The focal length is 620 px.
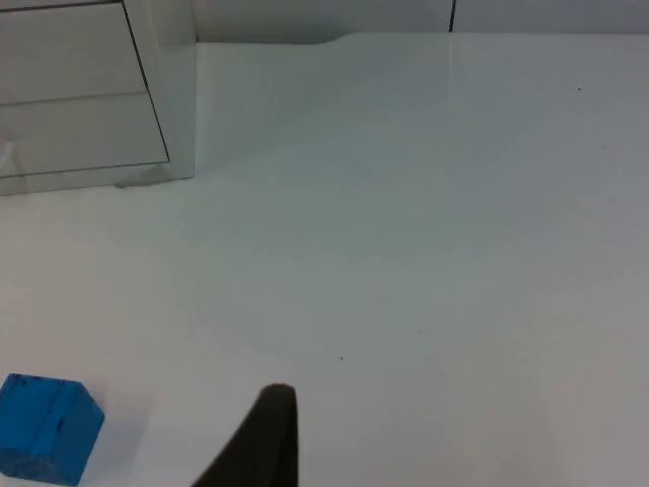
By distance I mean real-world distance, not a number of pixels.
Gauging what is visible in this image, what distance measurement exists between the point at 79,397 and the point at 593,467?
33.1 centimetres

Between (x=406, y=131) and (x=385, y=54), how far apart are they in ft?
0.48

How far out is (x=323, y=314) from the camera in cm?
48.3

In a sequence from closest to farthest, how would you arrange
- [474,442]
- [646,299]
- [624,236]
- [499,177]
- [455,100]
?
[474,442]
[646,299]
[624,236]
[499,177]
[455,100]

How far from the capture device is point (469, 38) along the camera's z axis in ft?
2.47

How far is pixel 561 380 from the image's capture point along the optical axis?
1.457 ft

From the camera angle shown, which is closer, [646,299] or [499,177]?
[646,299]

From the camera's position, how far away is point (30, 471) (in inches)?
15.10

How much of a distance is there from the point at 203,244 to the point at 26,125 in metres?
0.17

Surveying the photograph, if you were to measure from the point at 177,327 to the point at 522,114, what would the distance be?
1.376 feet

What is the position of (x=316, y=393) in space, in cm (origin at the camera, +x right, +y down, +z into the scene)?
(-0.5, 9.4, 43.9)

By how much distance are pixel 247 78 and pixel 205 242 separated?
0.830 feet

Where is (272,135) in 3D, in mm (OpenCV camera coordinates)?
(-52, -129, 632)

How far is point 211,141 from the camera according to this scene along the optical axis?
2.056 ft

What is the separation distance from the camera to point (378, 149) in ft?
2.02

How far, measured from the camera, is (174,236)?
1.771 feet

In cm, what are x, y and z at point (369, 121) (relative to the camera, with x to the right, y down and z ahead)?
(4.8, -14.6, 64.6)

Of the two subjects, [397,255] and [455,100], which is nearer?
[397,255]

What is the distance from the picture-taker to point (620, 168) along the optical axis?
1.947 ft

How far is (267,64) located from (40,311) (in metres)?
0.39

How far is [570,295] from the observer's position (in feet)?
1.62

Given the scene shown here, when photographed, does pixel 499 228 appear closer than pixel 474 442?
No

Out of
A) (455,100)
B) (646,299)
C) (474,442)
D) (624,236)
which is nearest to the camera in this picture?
(474,442)
